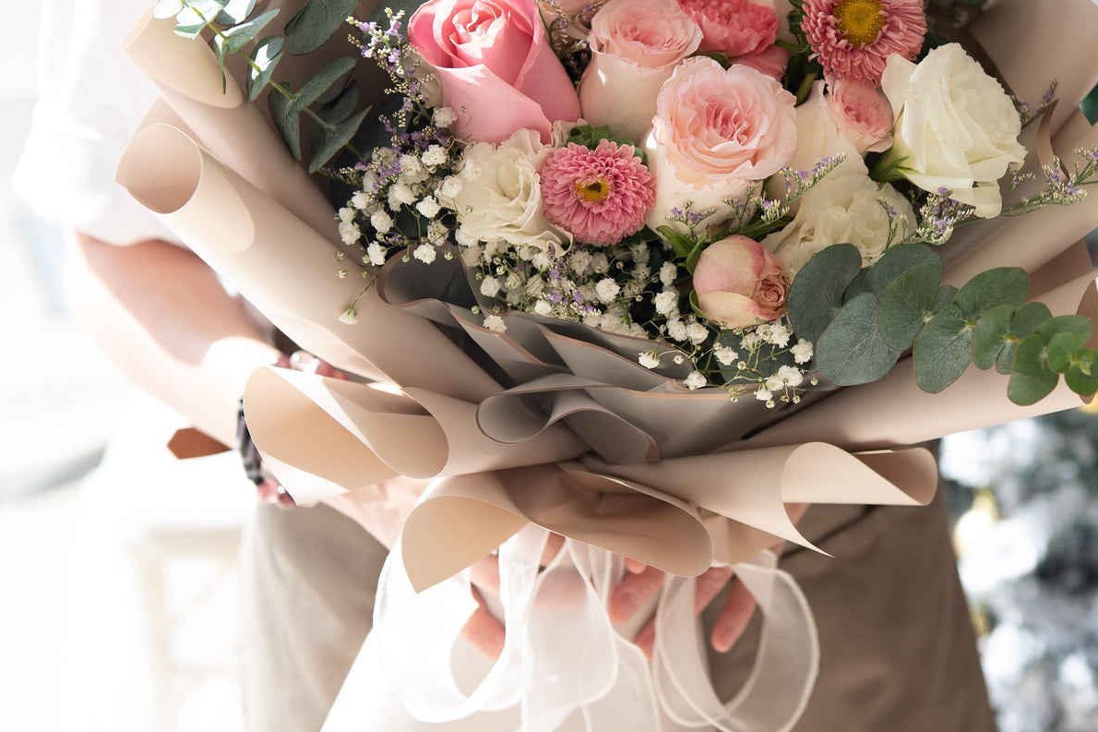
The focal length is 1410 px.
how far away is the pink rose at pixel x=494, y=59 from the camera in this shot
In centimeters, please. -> Roughly 60 cm.
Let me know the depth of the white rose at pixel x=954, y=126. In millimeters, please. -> Roughly 598 mm.
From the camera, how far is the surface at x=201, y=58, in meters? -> Roughly 0.61 m.
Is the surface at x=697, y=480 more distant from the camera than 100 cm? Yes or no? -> No.
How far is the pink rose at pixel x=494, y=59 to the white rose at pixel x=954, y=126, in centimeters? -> Roughly 20 cm.
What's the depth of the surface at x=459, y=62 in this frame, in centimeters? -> Roughly 60 cm.
